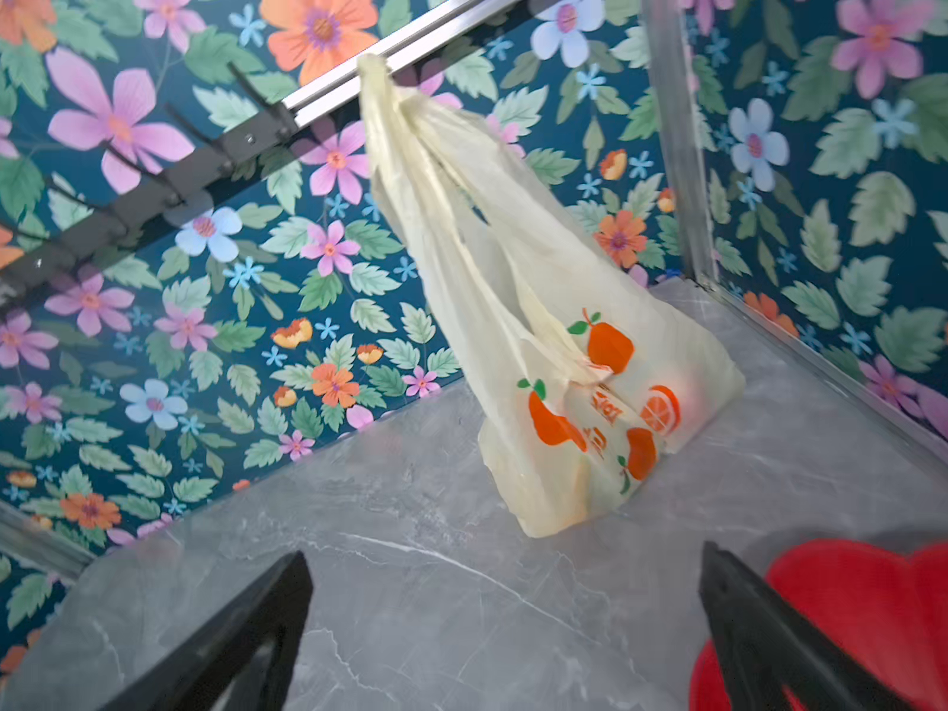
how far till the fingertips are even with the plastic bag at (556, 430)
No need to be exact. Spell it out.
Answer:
seventeen centimetres
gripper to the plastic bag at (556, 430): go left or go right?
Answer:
right
